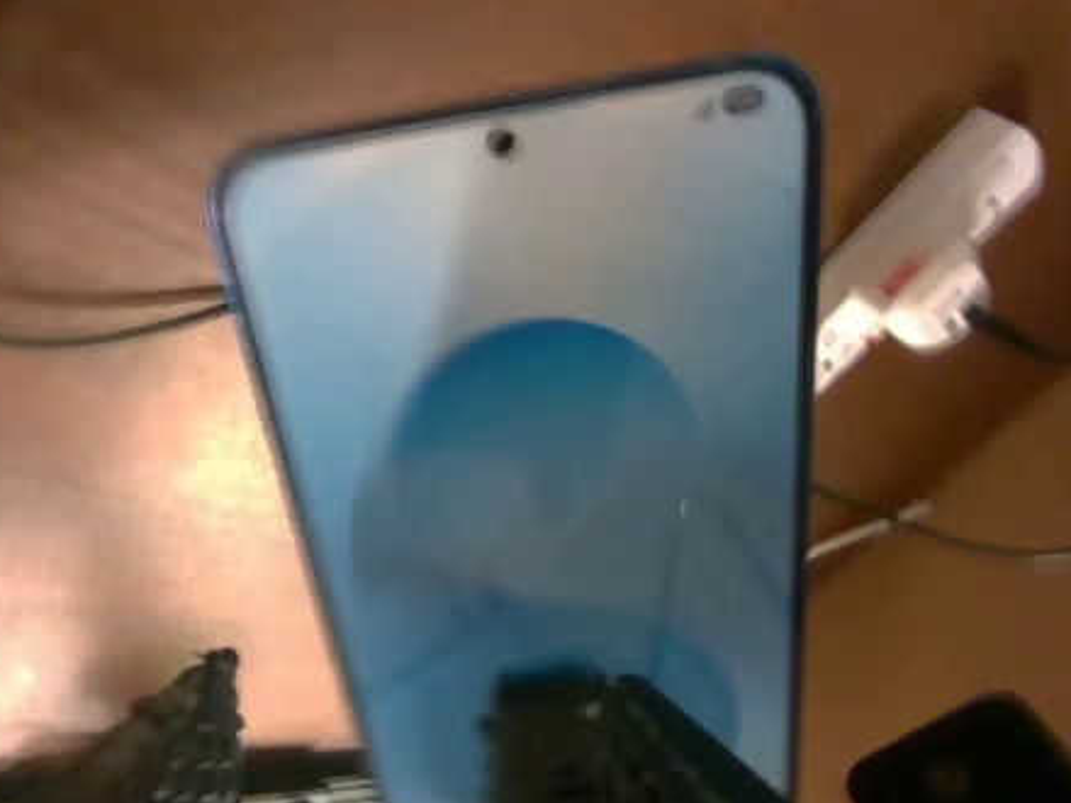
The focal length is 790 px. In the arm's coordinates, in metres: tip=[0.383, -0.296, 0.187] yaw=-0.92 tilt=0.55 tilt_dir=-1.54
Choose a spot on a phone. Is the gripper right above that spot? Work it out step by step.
Phone: pixel (519, 264)
Where the gripper would land: (340, 548)
Gap right in the image ~ 0.028 m
Gap up in the image ~ 0.037 m
Image right, in the arm's axes = (cos(yaw), sin(yaw)) = (cos(-0.92), sin(-0.92)) = (0.606, -0.796)
Image up, in the arm's axes = (-sin(yaw), cos(yaw)) = (0.796, 0.606)
Move = gap right * image right + gap up * image up = 0.028 * (0.606, -0.796) + 0.037 * (0.796, 0.606) = (0.046, 0.000) m
New position = tip + move = (0.383, -0.296) + (0.046, 0.000) = (0.429, -0.296) m
Length of the move = sqrt(0.046**2 + 0.000**2) = 0.046 m
Lined up (within 0.02 m)? 0.046 >= 0.02, so no
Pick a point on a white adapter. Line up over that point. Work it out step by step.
White adapter: pixel (904, 281)
Where the gripper would land: (340, 548)
Gap right in the image ~ 0.324 m
Gap up in the image ~ -0.115 m (measured parallel to the ground, though from here the point appears above the landing spot)
Image right, in the arm's axes = (cos(yaw), sin(yaw)) = (cos(-0.92), sin(-0.92)) = (0.606, -0.796)
Image up, in the arm's axes = (-sin(yaw), cos(yaw)) = (0.796, 0.606)
Move = gap right * image right + gap up * image up = 0.324 * (0.606, -0.796) + (-0.115) * (0.796, 0.606) = (0.105, -0.328) m
New position = tip + move = (0.383, -0.296) + (0.105, -0.328) = (0.488, -0.624) m
Length of the move = sqrt(0.105**2 + (-0.328)**2) = 0.344 m
Lined up to begin with (within 0.02 m)? 0.344 >= 0.02, so no
